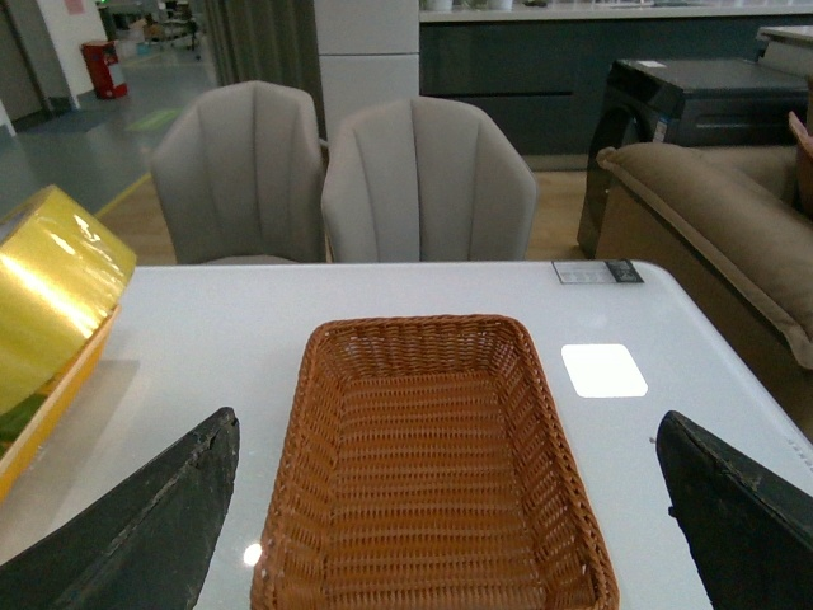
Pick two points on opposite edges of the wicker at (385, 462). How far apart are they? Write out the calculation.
Actual size ≈ 24.0 cm
Opposite edges: (280, 462), (573, 462)
Size in pixels = 573 - 280 = 293 px
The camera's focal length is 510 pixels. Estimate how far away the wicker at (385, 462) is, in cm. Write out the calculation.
Depth = focal length × actual size / size in pixels = 510 × 24.0 / 293 = 41.8 cm
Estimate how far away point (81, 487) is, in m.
0.49
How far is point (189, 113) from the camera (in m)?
1.25
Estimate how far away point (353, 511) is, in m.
0.44
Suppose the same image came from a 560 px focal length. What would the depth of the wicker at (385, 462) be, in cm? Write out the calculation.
Depth = focal length × actual size / size in pixels = 560 × 24.0 / 293 = 45.9 cm
